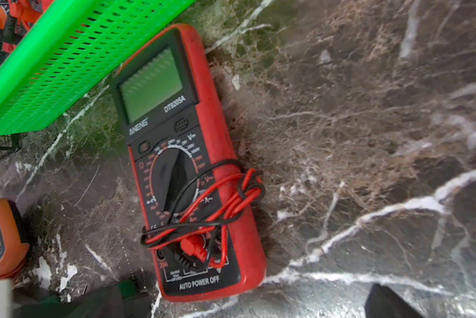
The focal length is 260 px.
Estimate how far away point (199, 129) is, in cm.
18.3
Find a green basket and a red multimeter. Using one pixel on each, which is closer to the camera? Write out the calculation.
Green basket: pixel (99, 40), depth ≈ 20.6 cm
Red multimeter: pixel (191, 170), depth ≈ 18.5 cm
Depths: 18.5 < 20.6
Closer to the camera: red multimeter
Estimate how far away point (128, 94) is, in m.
0.218
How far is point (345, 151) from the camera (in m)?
0.170
